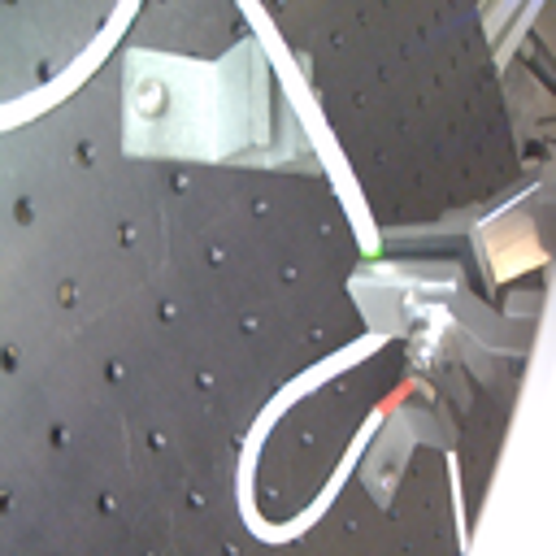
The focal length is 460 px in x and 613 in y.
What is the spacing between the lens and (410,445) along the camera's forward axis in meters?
0.232

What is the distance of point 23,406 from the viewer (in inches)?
4.98

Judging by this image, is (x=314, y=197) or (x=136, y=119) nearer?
(x=136, y=119)

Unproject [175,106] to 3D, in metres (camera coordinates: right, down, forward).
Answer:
(-0.035, -0.046, 0.156)

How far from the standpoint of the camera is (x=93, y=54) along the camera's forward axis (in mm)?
134

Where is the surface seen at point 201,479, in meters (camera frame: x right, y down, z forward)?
(-0.027, 0.057, 0.164)

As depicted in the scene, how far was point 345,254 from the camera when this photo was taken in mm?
208

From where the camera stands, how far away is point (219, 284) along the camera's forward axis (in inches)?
6.66

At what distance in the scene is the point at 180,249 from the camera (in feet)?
0.524

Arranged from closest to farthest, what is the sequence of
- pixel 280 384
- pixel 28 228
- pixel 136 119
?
pixel 28 228 → pixel 136 119 → pixel 280 384

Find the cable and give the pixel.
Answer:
(327, 162)

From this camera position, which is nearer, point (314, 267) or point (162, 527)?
point (162, 527)

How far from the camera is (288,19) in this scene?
18.8 centimetres

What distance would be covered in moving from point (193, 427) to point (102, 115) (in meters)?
0.089

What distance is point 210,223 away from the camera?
16.7cm

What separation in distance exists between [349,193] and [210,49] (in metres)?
0.072

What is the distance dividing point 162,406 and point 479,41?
0.284 metres

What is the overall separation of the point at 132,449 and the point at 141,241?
0.177 feet
